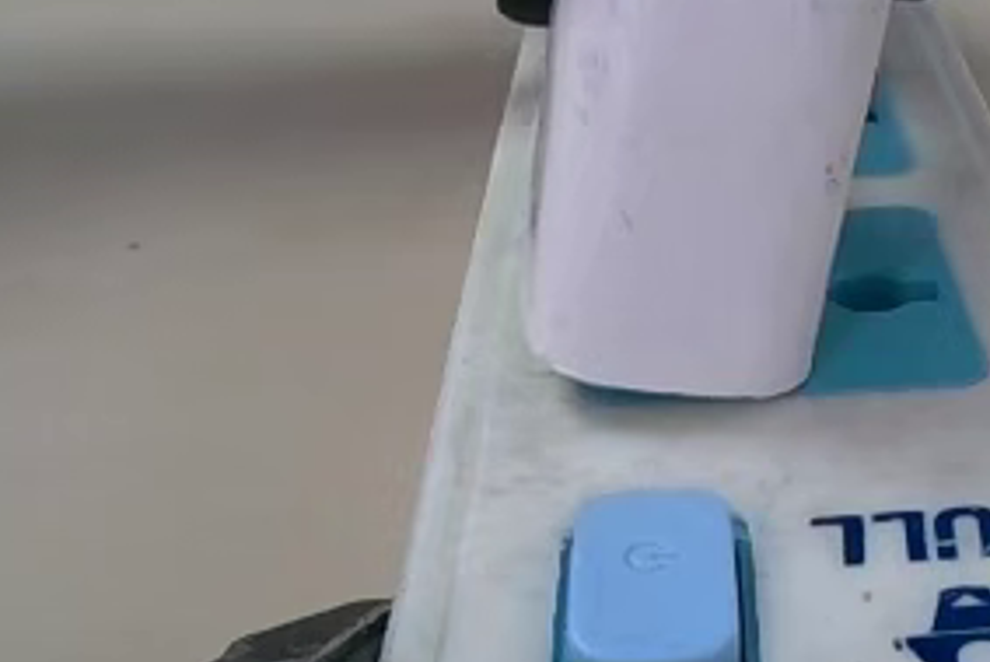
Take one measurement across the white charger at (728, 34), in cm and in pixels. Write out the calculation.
Real size ≈ 2.2 cm
Opposite edges: (550, 18), (878, 49)
Size in the image = √((878 - 550)² + (49 - 18)²) = 329 px
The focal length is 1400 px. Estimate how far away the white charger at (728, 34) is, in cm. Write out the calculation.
Depth = focal length × real size / size in the image = 1400 × 2.2 / 329 = 9.4 cm
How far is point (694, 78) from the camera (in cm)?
9.3
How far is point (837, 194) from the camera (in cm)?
10.1
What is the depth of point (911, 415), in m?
0.11
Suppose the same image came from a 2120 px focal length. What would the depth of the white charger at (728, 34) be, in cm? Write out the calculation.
Depth = focal length × real size / size in the image = 2120 × 2.2 / 329 = 14.2 cm
